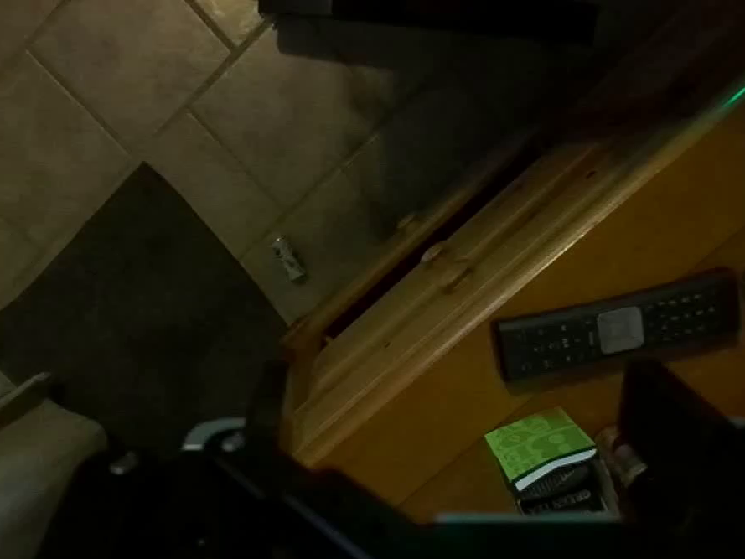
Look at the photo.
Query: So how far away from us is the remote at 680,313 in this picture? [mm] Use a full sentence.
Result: The depth of the remote at 680,313 is 476mm.
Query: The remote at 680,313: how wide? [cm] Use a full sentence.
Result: The span of the remote at 680,313 from edge to edge is 4.5cm.
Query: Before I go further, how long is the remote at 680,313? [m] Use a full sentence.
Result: The real-world length of the remote at 680,313 comes to approximately 0.189m.
